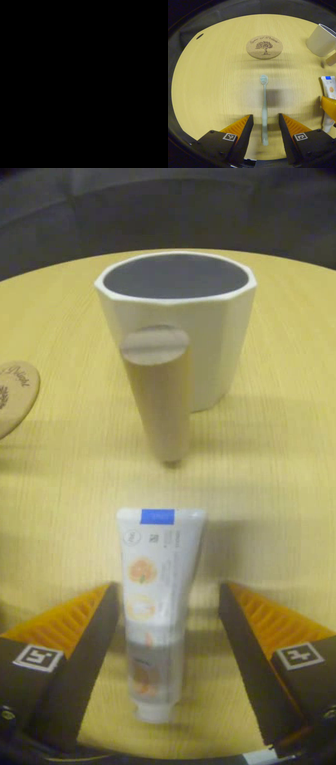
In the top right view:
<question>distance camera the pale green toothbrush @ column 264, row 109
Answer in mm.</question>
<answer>133 millimeters.</answer>
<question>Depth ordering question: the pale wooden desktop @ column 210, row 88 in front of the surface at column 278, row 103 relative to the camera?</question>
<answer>No.</answer>
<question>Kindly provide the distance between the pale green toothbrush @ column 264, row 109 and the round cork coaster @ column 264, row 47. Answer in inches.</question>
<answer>6.5 inches.</answer>
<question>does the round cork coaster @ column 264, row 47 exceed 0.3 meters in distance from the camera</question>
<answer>No.</answer>
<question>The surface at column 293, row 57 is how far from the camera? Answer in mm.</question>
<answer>151 millimeters.</answer>
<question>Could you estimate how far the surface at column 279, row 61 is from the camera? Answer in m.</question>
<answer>0.154 meters.</answer>
